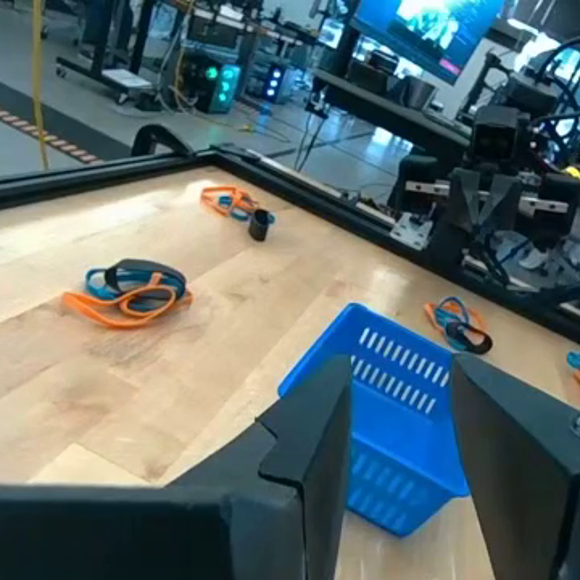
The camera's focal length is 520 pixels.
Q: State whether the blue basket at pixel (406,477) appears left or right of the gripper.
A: Right.
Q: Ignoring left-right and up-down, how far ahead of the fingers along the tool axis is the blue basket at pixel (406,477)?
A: 126 millimetres.
